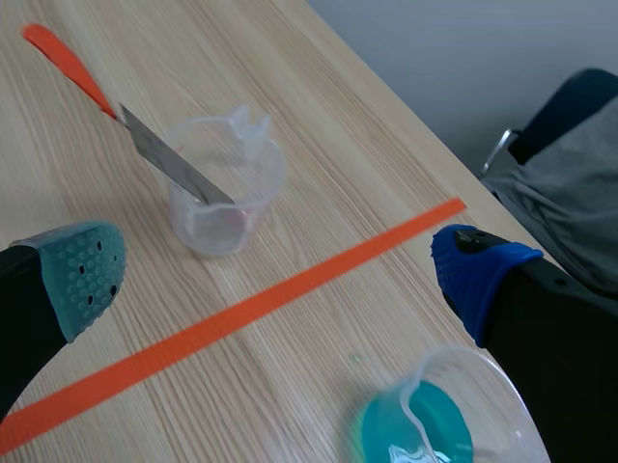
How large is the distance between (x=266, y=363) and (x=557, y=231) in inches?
25.59

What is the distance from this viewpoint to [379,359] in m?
0.33

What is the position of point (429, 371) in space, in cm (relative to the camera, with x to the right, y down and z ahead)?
(8.4, 10.4, 27.6)

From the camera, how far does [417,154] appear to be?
0.52 meters

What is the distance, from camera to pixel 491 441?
0.26 metres

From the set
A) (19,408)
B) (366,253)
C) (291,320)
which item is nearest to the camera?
(19,408)

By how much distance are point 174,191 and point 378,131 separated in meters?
0.33

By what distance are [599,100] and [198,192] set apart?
2.768 ft

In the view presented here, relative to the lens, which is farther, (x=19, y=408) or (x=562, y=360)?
(x=19, y=408)

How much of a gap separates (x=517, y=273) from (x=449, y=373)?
223 millimetres

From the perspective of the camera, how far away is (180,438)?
248 millimetres

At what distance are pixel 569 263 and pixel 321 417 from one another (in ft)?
2.13

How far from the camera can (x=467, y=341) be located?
14.48 inches

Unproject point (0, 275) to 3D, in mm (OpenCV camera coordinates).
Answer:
(-60, 9, 71)

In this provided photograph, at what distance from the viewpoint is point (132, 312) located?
0.930 feet

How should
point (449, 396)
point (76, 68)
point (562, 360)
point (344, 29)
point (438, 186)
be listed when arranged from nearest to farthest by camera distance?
1. point (562, 360)
2. point (76, 68)
3. point (449, 396)
4. point (438, 186)
5. point (344, 29)

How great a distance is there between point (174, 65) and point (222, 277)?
0.29m

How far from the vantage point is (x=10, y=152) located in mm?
323

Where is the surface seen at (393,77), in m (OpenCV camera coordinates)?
(0.187, -0.362, 0.896)

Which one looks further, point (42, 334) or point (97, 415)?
point (97, 415)

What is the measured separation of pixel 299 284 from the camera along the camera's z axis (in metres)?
0.34

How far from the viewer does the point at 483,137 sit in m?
0.98

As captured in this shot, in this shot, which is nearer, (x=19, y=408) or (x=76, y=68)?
(x=76, y=68)
